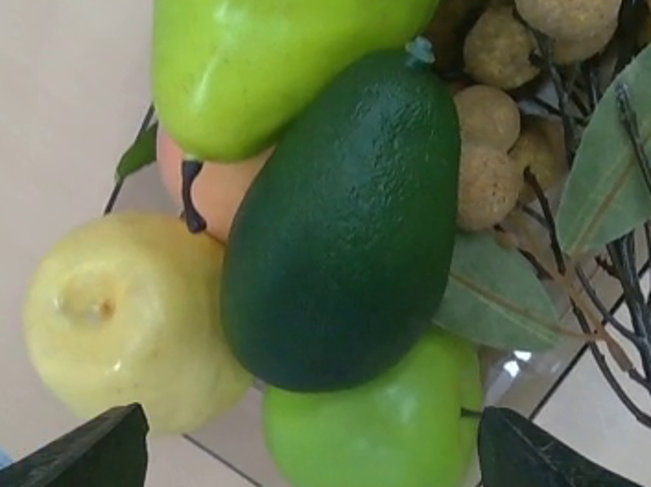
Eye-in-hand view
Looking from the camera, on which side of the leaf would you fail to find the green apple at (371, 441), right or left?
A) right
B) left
A
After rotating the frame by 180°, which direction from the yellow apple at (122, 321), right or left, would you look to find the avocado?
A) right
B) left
B
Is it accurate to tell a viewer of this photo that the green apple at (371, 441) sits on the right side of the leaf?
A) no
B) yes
A
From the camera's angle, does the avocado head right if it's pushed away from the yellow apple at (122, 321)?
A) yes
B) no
A
